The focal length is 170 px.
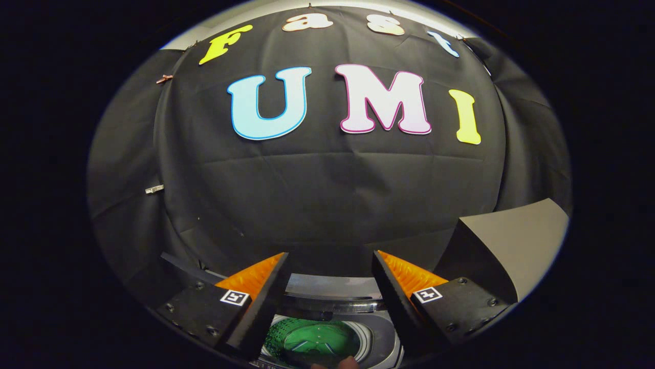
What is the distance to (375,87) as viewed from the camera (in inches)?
17.75

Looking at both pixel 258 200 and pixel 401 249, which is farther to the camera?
pixel 401 249

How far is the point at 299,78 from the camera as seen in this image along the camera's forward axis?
43.9 cm

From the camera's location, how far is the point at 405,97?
18.10 inches

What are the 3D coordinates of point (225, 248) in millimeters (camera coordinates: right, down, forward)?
(-512, 316, 653)

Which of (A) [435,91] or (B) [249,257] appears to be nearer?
(A) [435,91]

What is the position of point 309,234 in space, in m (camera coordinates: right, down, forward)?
(-0.084, 0.188, 0.618)

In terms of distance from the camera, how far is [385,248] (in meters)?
0.645

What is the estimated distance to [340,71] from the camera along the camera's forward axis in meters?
0.430

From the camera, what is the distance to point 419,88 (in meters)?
0.443

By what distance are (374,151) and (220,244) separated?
82.1 centimetres

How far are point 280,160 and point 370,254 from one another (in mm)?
559

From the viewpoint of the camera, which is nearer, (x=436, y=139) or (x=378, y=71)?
(x=378, y=71)

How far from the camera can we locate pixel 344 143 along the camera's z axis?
20.40 inches

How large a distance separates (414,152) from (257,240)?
0.730 m

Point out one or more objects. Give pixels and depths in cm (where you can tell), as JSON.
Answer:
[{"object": "raised grey lid", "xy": [512, 241]}, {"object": "washing machine", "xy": [327, 338]}, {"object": "small square black-and-white marker", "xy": [235, 296], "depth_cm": 6.2}]

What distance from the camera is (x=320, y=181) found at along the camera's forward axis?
0.556 metres

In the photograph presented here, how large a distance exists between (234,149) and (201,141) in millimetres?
186
